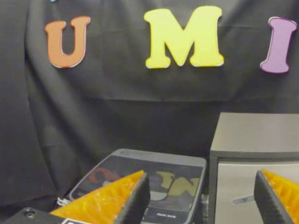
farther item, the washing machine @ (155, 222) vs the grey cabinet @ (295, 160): the washing machine
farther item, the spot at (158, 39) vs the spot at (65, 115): the spot at (65, 115)
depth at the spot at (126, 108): 44 inches
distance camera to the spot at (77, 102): 48 inches
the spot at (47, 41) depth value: 47 inches
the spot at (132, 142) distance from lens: 46 inches
